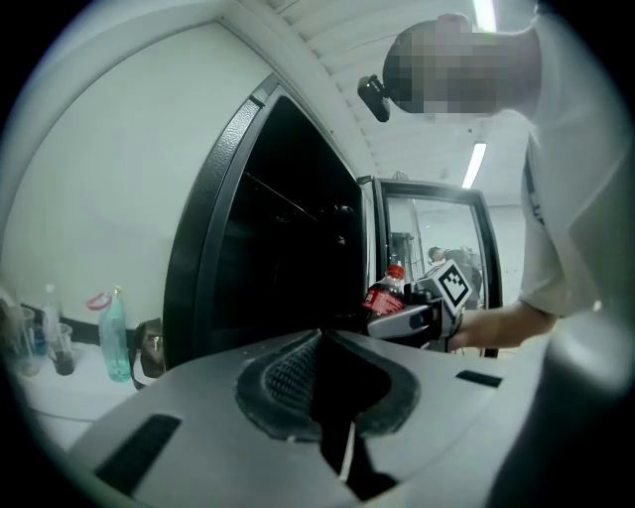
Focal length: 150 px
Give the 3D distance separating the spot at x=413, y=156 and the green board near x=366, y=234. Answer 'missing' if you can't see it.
missing
Tell me how far into the scene the tall black fridge near x=289, y=258 sits, measured from the camera. Answer 'missing' if you can't see it.
Around 19.0 inches.
